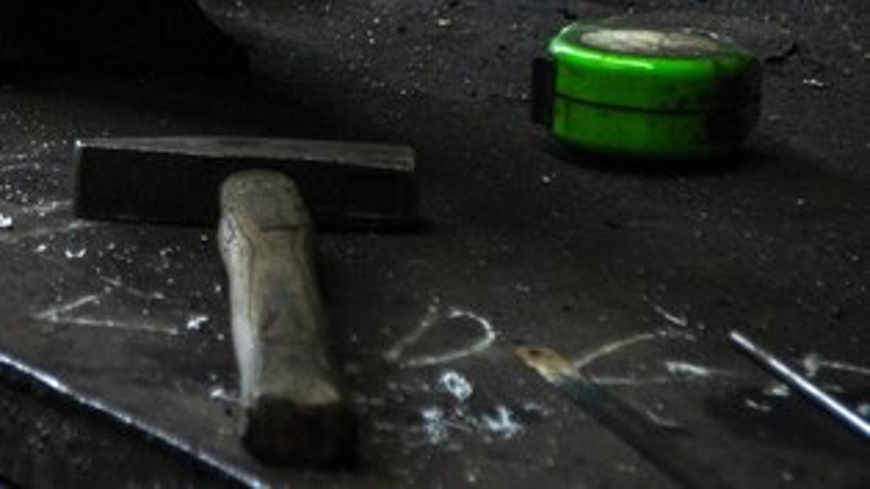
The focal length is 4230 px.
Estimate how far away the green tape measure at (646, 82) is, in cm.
142.1
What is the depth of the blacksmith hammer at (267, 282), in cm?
135.8
